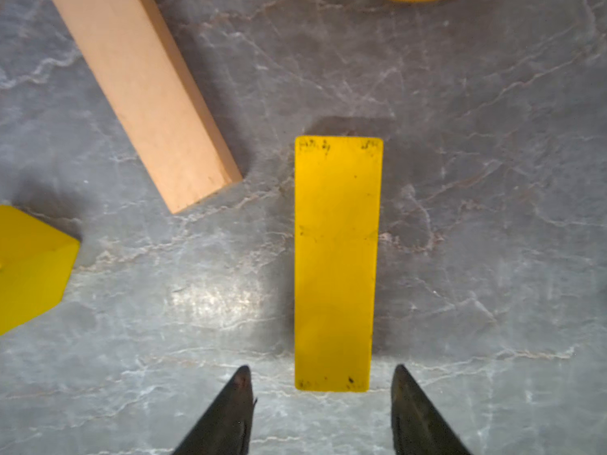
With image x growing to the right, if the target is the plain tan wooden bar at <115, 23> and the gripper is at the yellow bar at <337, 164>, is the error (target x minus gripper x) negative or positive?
Negative.

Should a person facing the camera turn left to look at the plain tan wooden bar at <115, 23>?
No.

